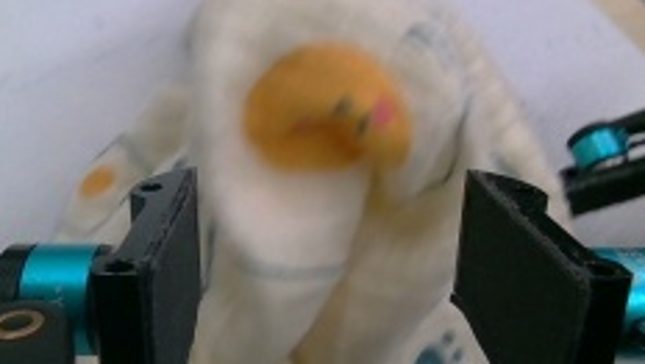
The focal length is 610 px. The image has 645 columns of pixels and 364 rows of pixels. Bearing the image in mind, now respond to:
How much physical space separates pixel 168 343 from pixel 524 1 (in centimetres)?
29.6

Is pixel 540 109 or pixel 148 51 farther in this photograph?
pixel 540 109

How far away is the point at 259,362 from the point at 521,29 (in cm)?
24.5

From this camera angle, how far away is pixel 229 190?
0.110 m

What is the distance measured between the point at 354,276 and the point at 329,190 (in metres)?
0.021

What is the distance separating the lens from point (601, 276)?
0.070 metres

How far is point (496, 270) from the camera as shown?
0.297 ft

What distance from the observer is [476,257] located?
0.318 ft

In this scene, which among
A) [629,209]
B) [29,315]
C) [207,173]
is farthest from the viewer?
[629,209]

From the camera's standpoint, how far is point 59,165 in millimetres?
160

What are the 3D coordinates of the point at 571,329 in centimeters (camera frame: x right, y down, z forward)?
(2.8, 1.7, 7.1)

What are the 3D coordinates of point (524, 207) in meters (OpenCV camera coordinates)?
(0.028, 0.004, 0.089)

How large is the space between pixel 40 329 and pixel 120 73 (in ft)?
0.440

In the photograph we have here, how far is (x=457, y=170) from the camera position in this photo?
13.8 centimetres

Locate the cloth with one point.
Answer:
(309,118)

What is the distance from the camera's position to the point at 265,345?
108 mm

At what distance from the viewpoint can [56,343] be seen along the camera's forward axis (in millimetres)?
63

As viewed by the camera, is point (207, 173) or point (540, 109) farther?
point (540, 109)
